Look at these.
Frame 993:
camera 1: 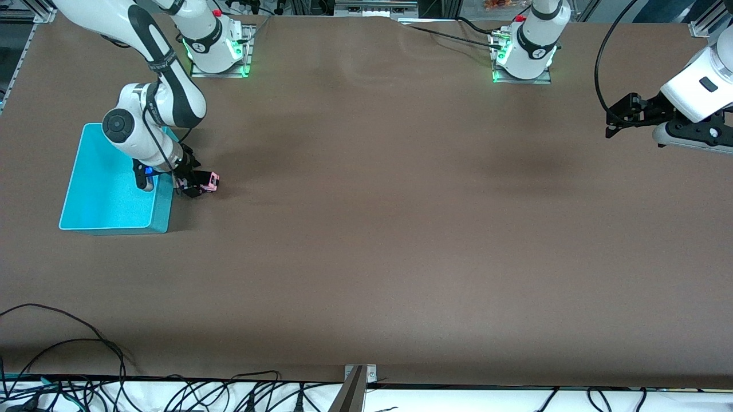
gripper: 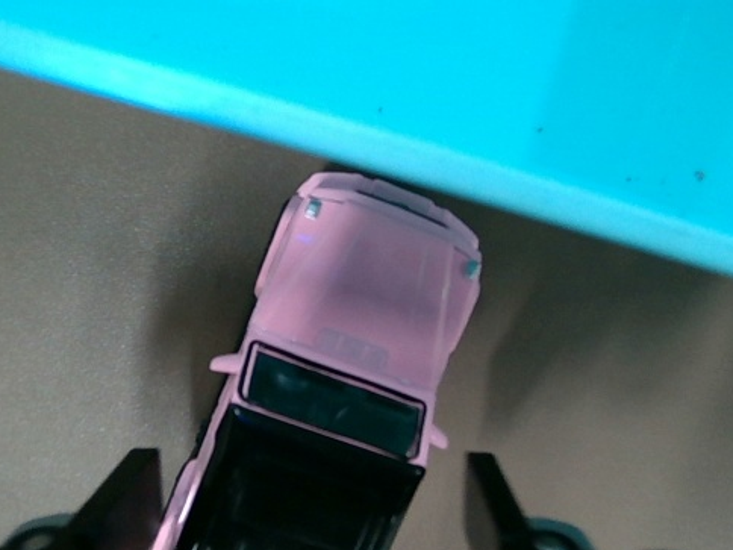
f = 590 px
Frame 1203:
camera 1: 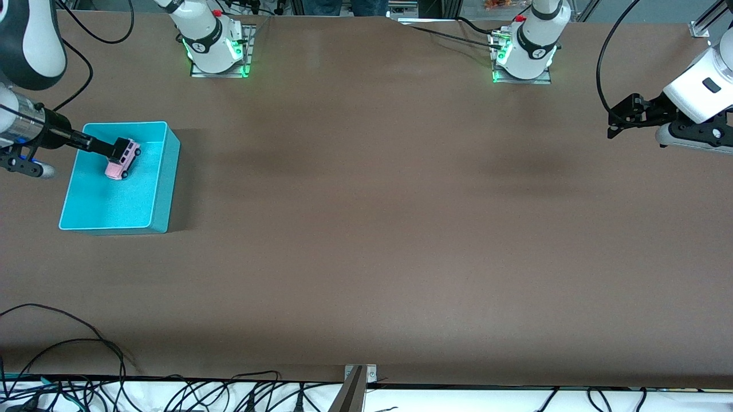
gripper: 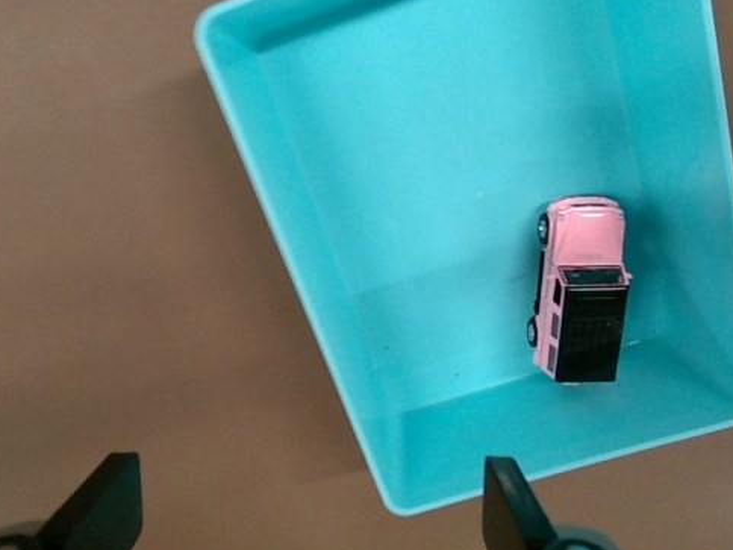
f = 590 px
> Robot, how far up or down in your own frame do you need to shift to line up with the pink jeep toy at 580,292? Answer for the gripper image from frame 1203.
1.2 centimetres up
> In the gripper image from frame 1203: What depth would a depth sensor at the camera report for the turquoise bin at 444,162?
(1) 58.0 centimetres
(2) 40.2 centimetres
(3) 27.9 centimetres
2
